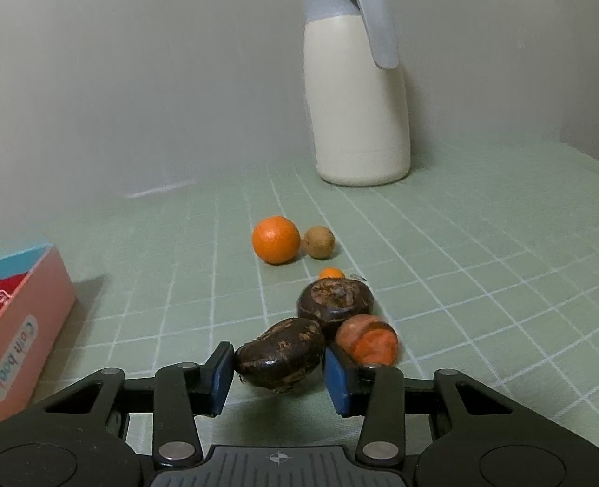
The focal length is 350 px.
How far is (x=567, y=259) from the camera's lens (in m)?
0.233

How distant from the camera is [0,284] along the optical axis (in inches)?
9.89

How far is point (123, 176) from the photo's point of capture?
50.0 cm

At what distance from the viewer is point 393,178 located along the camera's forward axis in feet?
1.408

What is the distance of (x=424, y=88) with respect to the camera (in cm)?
51.2

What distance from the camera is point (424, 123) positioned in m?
0.538

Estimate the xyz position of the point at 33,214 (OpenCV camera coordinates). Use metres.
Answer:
(-0.473, -0.060, 0.490)

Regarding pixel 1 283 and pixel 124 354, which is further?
pixel 1 283

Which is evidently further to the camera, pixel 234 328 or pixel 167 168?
pixel 167 168

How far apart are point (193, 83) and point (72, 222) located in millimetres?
308

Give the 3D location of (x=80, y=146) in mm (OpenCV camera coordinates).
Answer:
(-349, -163, 465)

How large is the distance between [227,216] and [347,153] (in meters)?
0.163

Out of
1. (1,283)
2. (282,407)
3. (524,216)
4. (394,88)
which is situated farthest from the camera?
(394,88)

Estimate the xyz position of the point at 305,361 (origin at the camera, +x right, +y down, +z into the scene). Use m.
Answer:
(0.003, 0.049, 0.139)

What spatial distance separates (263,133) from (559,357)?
0.473 m

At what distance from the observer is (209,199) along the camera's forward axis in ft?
1.539

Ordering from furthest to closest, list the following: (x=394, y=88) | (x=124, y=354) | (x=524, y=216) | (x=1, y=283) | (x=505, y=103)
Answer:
(x=505, y=103) > (x=394, y=88) > (x=524, y=216) > (x=1, y=283) > (x=124, y=354)

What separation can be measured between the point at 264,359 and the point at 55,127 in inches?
21.42

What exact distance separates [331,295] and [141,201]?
0.430 metres

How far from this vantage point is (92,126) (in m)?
0.457

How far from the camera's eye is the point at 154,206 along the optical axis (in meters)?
0.482

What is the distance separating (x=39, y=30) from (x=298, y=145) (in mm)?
488
